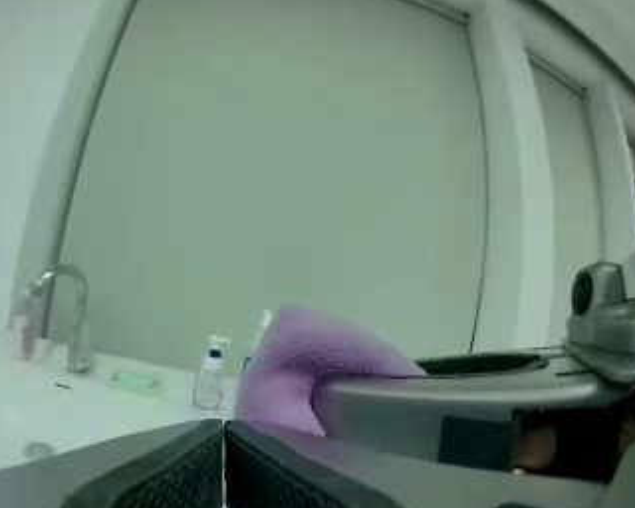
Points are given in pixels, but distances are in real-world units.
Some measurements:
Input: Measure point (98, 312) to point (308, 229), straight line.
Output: 28.6 inches
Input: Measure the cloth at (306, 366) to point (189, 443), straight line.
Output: 2.0 inches
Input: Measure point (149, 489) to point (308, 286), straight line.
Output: 36.1 inches
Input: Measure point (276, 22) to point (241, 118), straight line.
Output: 19.2 inches
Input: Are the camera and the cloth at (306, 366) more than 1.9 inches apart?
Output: Yep
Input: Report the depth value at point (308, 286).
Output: 37.9 inches
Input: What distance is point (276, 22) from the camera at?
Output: 41.5 inches
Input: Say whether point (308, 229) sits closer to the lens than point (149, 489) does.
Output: Nope
